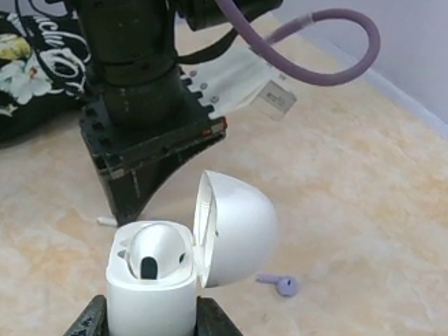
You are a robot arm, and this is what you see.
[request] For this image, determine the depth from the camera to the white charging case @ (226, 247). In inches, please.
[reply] 4.9 in
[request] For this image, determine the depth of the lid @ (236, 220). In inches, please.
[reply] 4.9 in
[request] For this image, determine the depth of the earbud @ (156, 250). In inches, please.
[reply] 4.6 in
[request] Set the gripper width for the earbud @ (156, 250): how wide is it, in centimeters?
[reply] 1.3 cm
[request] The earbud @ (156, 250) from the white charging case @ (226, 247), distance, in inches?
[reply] 0.7 in
